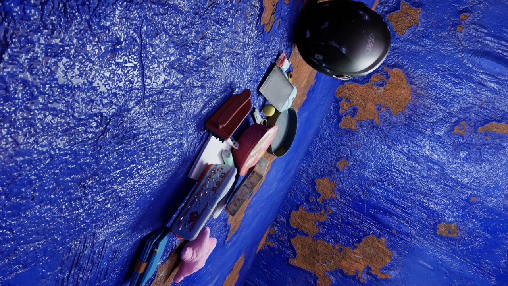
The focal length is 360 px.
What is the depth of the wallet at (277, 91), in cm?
109.0
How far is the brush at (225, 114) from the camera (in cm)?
85.5
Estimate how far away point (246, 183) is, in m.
1.24
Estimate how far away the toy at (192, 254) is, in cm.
115.0
